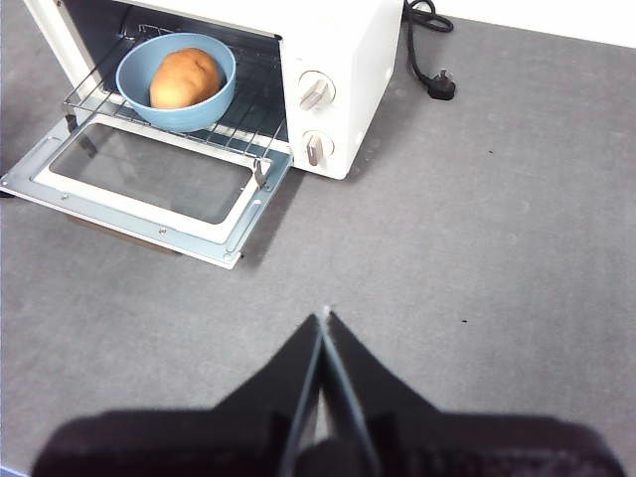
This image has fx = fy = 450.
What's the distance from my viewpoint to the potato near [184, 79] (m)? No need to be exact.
0.44 metres
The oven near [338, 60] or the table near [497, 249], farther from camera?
The table
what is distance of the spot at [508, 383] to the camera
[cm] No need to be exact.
43 centimetres
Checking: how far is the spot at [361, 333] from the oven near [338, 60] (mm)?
262 millimetres
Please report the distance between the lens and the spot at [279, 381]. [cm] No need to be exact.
9 centimetres
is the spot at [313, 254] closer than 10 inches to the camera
No
